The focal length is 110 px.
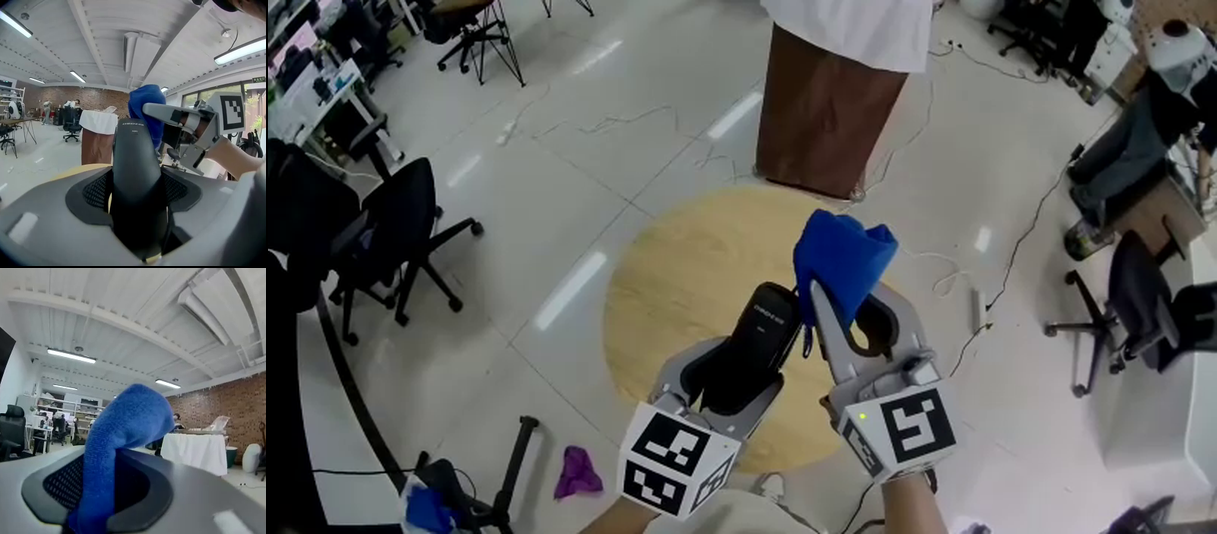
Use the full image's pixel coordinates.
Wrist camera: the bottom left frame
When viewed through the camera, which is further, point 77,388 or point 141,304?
point 77,388

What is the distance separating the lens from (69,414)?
374.5cm

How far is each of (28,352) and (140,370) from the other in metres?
3.569

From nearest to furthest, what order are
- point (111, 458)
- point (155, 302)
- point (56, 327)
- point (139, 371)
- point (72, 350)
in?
point (111, 458)
point (155, 302)
point (56, 327)
point (72, 350)
point (139, 371)

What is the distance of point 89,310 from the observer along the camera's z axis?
1391mm

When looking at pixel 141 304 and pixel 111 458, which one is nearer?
pixel 111 458

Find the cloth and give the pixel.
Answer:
(118,443)

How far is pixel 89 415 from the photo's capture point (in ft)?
13.140

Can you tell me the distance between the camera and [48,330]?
69.23 inches

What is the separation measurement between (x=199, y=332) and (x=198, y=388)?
95.58 inches

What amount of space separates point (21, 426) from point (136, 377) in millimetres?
3480

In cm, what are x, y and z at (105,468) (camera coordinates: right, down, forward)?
(-1.9, 5.2, 8.1)

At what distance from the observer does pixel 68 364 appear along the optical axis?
325.2cm

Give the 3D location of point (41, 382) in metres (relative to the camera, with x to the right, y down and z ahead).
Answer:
(-3.323, -0.656, 3.292)

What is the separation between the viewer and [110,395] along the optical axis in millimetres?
4551

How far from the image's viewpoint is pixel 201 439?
67.6 cm

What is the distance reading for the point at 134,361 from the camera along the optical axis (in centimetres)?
322.3

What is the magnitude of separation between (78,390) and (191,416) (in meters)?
4.209
